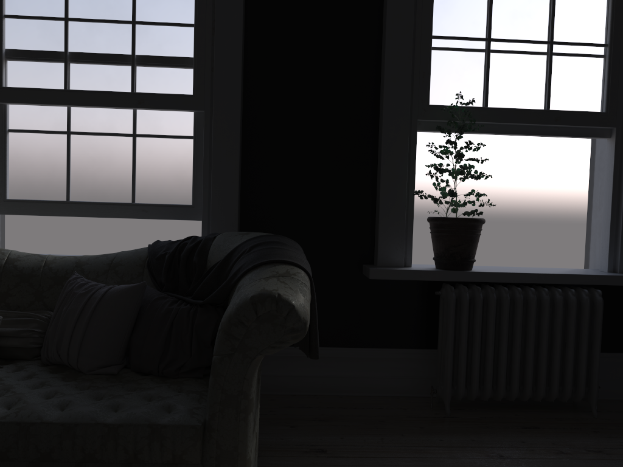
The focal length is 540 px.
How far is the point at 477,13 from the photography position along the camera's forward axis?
3604mm

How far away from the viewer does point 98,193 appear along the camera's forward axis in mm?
3597

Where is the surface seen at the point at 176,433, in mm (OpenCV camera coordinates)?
(-513, 722, 2053)

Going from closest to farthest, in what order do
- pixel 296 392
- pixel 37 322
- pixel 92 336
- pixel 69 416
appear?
1. pixel 69 416
2. pixel 92 336
3. pixel 37 322
4. pixel 296 392

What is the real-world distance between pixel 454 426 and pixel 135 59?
3061 millimetres

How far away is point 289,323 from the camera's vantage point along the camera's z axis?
6.62ft

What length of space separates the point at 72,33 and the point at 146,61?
1.65 feet

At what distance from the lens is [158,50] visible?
3.51 meters

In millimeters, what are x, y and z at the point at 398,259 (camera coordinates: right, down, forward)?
(580, 105, 3606)

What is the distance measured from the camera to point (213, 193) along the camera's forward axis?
3.52 m

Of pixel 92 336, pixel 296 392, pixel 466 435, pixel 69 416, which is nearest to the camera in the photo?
pixel 69 416

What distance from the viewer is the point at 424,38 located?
140 inches

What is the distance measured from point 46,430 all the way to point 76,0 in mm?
2737

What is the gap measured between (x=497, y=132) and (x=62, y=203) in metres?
2.96

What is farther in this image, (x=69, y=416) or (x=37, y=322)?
(x=37, y=322)

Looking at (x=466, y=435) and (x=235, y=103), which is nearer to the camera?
(x=466, y=435)

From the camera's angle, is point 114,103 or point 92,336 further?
point 114,103

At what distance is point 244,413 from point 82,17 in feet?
9.26

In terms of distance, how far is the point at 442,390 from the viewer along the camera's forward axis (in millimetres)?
3474

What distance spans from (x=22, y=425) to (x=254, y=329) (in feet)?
3.11

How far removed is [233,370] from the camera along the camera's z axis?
80.4 inches

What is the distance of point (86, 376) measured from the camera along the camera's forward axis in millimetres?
2520

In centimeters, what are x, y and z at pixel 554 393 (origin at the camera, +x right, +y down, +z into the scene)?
(156, 96, 346)
